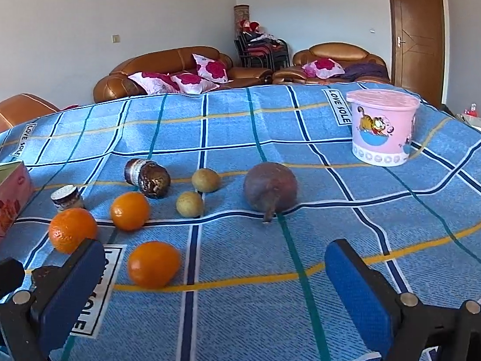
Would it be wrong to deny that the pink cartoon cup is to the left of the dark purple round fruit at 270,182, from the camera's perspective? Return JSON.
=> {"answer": "no"}
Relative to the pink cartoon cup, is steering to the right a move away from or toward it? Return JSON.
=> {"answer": "toward"}
